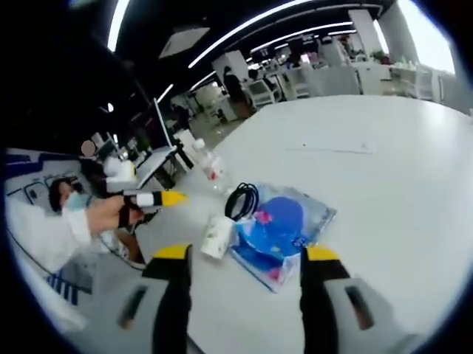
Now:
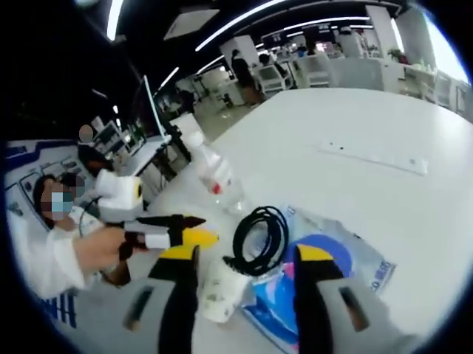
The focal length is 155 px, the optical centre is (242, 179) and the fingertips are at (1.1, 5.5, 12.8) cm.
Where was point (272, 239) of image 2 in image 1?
[248, 200]
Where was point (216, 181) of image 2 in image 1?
[213, 170]
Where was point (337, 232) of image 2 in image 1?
[292, 194]
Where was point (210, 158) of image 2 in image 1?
[210, 154]
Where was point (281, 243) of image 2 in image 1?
[254, 203]
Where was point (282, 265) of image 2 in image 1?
[255, 213]
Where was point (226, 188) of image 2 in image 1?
[220, 175]
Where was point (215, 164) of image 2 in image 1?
[213, 157]
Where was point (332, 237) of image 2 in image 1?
[289, 198]
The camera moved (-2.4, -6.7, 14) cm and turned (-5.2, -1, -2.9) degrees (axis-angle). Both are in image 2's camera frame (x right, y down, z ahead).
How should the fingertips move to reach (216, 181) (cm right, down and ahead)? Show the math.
Same point in image 1: (213, 170)
Lens distortion: small
With the camera's turn undone = (213, 170) rotated by (5.2, 1, 2.9) degrees = (216, 154)
Parallax in y = 154 - 181 = -27 px
Pixels from centre = 154 - 179 = -25 px
Depth = (focal length * move down - pixels from centre * move ahead) / parallax = (155 * (-6.7) - (-25) * 14) / (-27) = (-1038.5 - (-350)) / (-27) = -688.5 / (-27) = 25.5 cm
Right of the camera = (x - centre x) * depth / focal length = (216 - 242) * 25.5 / 155 = -4.3 cm
Down from the camera = (y - centre y) * depth / focal length = (181 - 179) * 25.5 / 155 = 0.3 cm
Offset = (right, down, depth) - fingertips = (-4.3, 0.3, 25.5) - (1.1, 5.5, 12.8) = (-5.4, -5.2, 12.7) cm
Between the fingers? no
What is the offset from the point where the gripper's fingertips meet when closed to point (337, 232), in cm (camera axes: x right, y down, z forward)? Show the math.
Same point in image 1: (292, 194)
Lens distortion: too large to triangulate
Depth ~ 18.6 cm
Right of the camera ~ 13.8 cm
Down from the camera ~ 7.8 cm
Offset = (right, down, depth) - fingertips = (13.8, 7.8, 18.6) - (1.1, 5.5, 12.8) = (12.7, 2.3, 5.8) cm
Between the fingers? no
